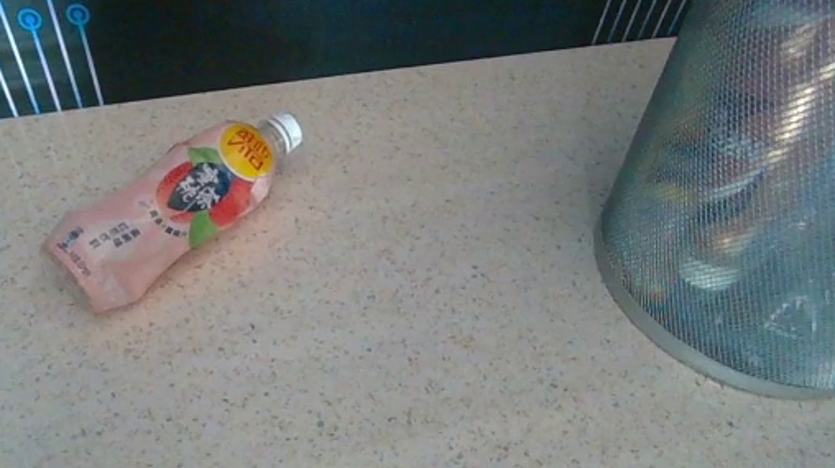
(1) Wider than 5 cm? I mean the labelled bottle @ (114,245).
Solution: yes
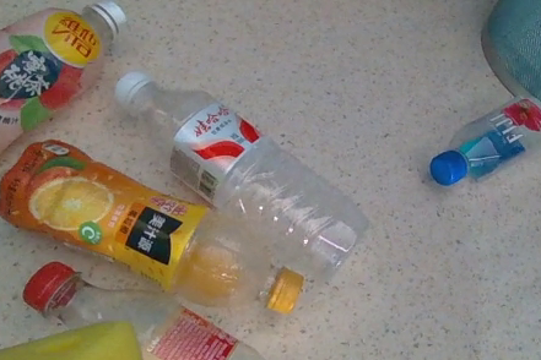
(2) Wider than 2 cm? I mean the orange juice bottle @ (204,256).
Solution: yes
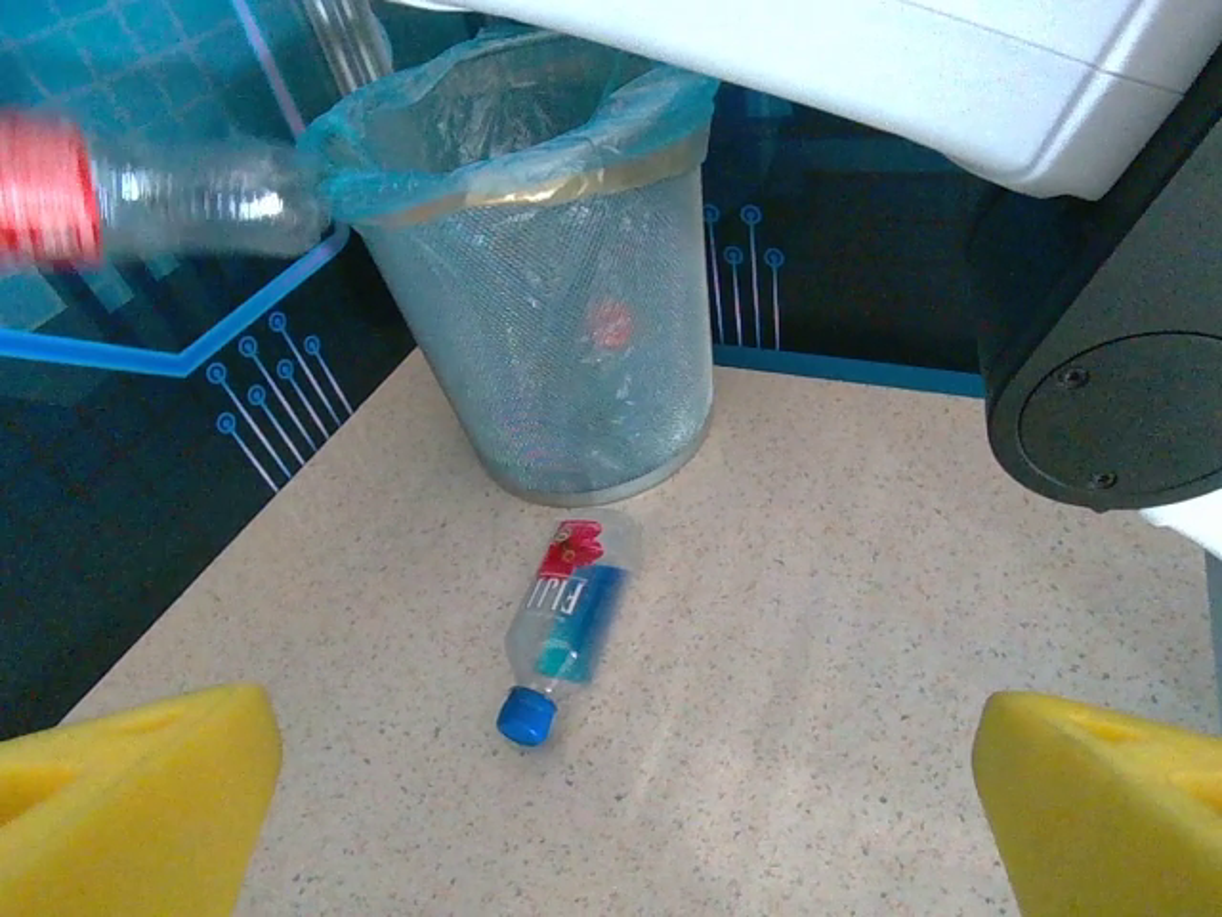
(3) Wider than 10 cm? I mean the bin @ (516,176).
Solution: yes
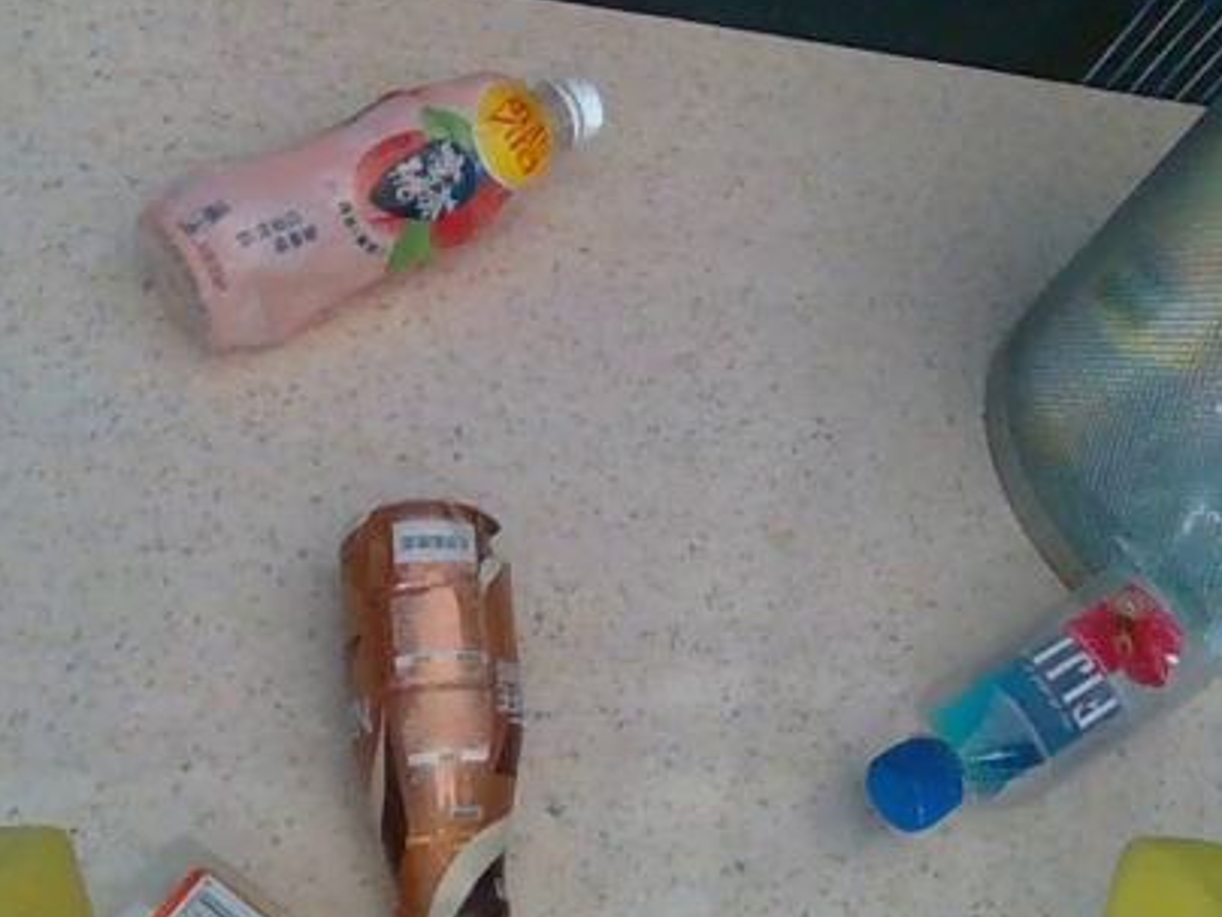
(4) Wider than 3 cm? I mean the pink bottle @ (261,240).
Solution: yes
